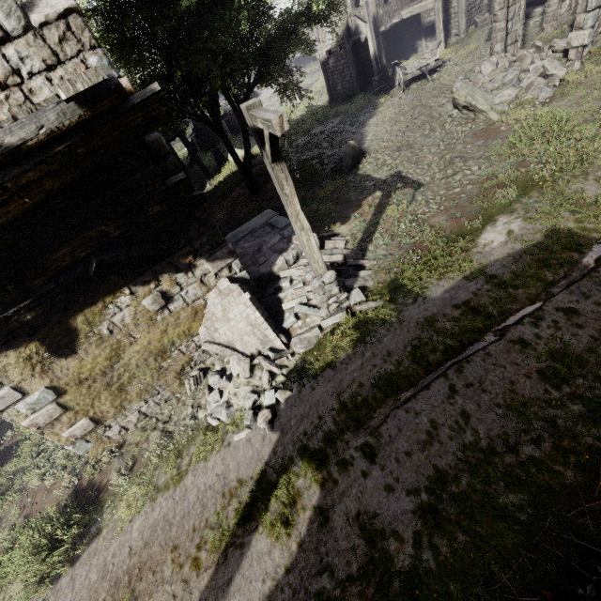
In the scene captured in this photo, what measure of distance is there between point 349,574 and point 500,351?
4.15m

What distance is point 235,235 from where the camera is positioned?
10.6 metres

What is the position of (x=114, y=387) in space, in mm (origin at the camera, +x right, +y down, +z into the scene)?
(-4463, 2080, 7195)

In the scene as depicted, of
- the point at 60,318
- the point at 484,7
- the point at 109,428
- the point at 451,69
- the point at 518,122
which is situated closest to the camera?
the point at 60,318

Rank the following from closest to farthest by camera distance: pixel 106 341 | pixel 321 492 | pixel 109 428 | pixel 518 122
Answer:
pixel 321 492
pixel 106 341
pixel 109 428
pixel 518 122

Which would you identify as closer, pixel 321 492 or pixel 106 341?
pixel 321 492

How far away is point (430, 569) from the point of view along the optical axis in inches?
153

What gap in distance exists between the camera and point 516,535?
12.3 feet

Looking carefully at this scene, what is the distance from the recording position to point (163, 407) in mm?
8148

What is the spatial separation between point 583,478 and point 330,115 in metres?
22.9

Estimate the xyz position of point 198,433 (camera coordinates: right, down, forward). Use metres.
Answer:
(-2.37, 3.09, 6.99)

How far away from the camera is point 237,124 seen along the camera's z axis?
32.6 metres

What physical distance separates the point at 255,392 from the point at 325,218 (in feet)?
22.1

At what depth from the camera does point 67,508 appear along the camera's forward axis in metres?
6.92

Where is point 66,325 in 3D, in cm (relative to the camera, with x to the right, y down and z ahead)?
(-475, 50, 609)

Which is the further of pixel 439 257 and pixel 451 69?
pixel 451 69

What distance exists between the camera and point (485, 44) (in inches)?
613

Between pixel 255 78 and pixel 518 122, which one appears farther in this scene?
pixel 255 78

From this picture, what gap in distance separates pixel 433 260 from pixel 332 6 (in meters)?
12.3

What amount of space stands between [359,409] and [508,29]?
15631mm

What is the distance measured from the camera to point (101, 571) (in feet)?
18.8

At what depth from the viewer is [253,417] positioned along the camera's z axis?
636cm

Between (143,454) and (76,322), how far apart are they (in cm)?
361
